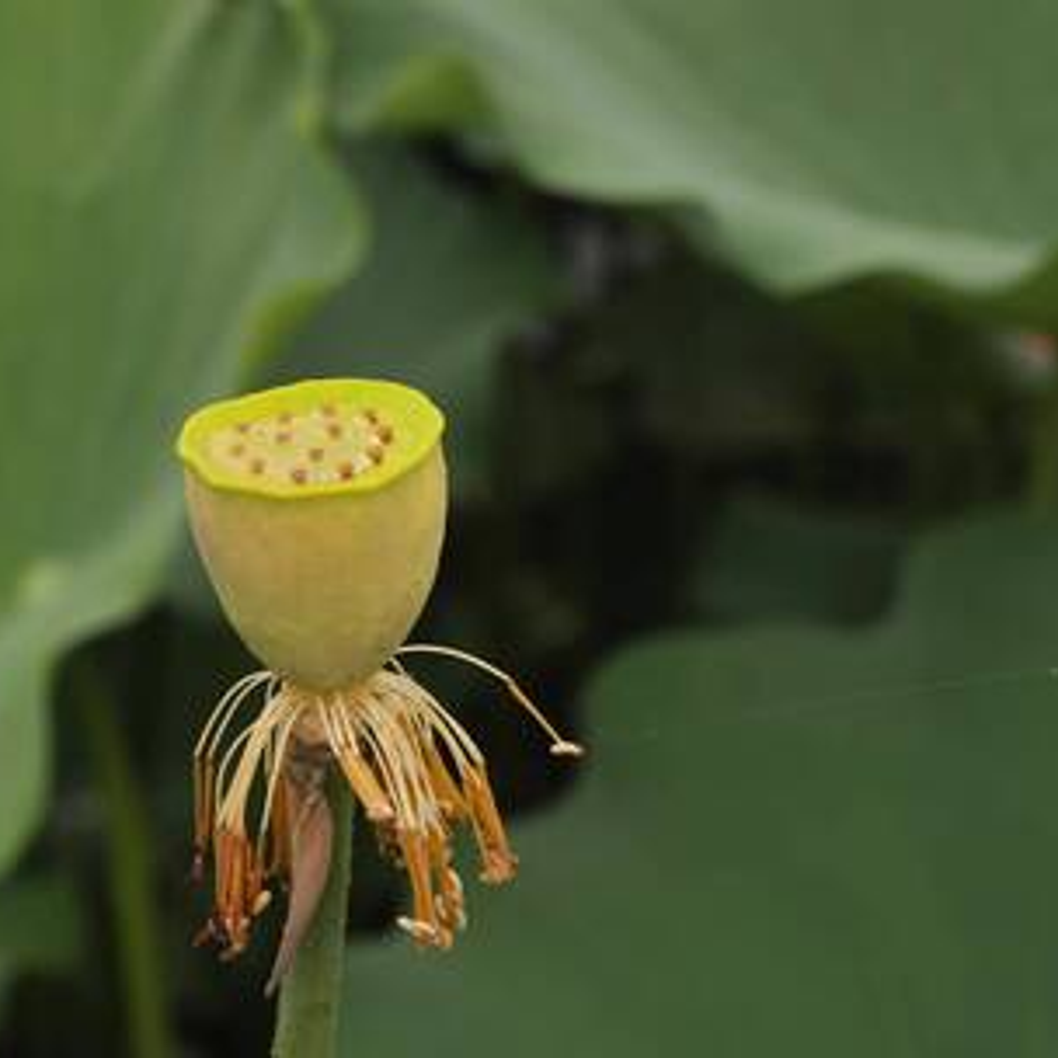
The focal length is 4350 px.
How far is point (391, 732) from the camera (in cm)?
67.5
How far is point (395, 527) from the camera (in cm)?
65.2
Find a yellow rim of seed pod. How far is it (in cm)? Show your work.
Position in the image: (311, 440)
Edges: (175, 450), (440, 426)
Size in pixels = √((440 − 175)² + (450 − 426)²) = 266 px
Actual size ≈ 4.0 cm
Distance = focal length × actual size ÷ size in pixels = 4350 × 4.0 ÷ 266 = 65.4 cm
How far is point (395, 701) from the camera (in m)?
0.68
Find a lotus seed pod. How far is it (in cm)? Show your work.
Position in the image: (318, 520)
Edges: (308, 384), (332, 687)
Size in pixels = √((332 − 308)² + (687 − 384)²) = 304 px
Actual size ≈ 4.6 cm
Distance = focal length × actual size ÷ size in pixels = 4350 × 4.6 ÷ 304 = 65.8 cm
